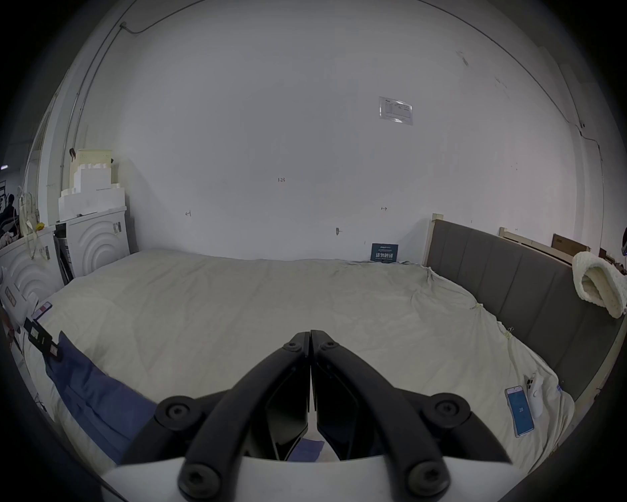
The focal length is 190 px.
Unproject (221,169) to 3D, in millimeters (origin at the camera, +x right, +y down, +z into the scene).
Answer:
(-557, -492, 998)

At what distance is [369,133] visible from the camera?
938 mm

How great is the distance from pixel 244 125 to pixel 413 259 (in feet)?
4.474

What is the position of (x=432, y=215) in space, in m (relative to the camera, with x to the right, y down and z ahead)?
(0.773, -0.233, 1.065)

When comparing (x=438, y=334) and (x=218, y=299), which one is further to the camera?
(x=218, y=299)

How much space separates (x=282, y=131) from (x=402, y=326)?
1.108m

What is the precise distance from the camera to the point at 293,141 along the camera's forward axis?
95.6 centimetres

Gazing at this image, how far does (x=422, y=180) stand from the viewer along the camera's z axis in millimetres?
1005

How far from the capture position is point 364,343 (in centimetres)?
45.8

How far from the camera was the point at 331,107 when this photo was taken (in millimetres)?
894

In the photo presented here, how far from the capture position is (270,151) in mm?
972

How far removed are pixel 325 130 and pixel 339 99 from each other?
0.229m

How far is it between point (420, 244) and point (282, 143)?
1061 millimetres

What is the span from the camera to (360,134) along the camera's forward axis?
941 millimetres

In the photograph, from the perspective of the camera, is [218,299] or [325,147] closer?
[218,299]

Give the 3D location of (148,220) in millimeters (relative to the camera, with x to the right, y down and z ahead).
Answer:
(-1272, -234, 1084)

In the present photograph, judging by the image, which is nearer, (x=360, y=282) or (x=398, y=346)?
(x=398, y=346)

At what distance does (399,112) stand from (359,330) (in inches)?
47.67

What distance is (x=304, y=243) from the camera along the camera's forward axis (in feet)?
3.677

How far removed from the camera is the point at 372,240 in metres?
1.118

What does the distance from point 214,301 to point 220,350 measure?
24.6cm

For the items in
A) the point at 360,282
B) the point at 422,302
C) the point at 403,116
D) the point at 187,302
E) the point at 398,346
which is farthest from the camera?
the point at 403,116

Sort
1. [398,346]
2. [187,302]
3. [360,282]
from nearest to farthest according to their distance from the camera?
[398,346]
[187,302]
[360,282]
